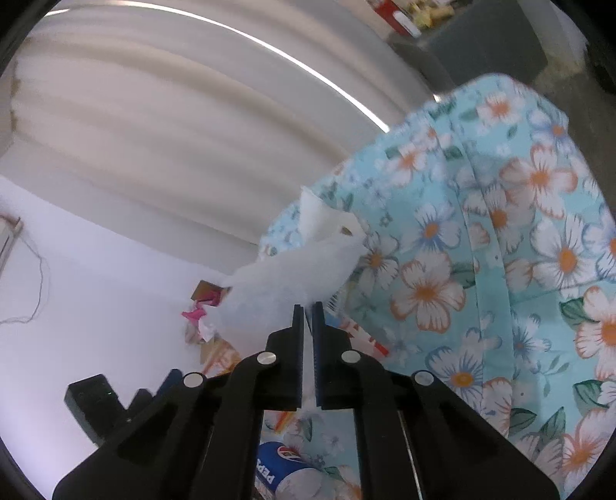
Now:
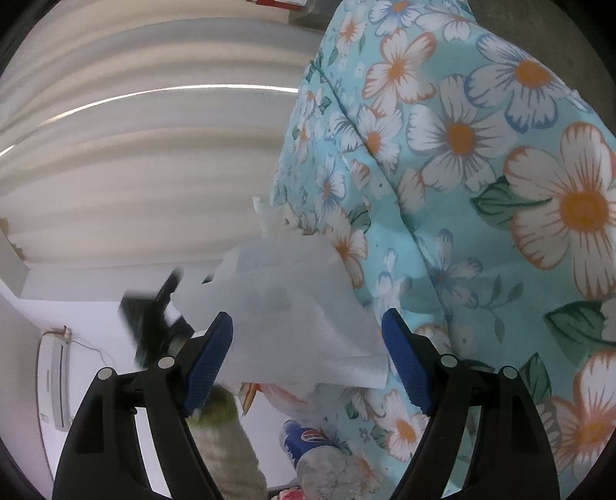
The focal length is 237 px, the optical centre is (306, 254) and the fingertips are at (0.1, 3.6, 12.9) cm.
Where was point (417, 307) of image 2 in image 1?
[496, 363]
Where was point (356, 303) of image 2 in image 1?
[423, 344]
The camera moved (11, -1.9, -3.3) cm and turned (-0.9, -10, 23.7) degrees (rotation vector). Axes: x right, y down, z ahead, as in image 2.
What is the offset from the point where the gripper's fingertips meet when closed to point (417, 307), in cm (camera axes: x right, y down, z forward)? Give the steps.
Same point in image 1: (496, 363)
Lens distortion: too large to triangulate
Estimated depth ≈ 12.0 cm
Right of the camera ≈ 6.3 cm
Down from the camera ≈ 3.0 cm
From the fingertips = (right, down, depth) - fingertips = (6.3, 3.0, 12.0) - (0.1, 3.6, 12.9) = (6.2, -0.6, -0.9) cm
Between the fingers? no
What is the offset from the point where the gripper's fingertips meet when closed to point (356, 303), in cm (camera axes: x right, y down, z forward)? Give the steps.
Same point in image 1: (423, 344)
Lens distortion: too large to triangulate
Estimated depth ≈ 17.0 cm
Right of the camera ≈ 3.7 cm
Down from the camera ≈ 3.7 cm
From the fingertips = (right, down, depth) - fingertips = (3.7, 3.7, 17.0) - (0.1, 3.6, 12.9) = (3.6, 0.1, 4.1) cm
Between the fingers? no
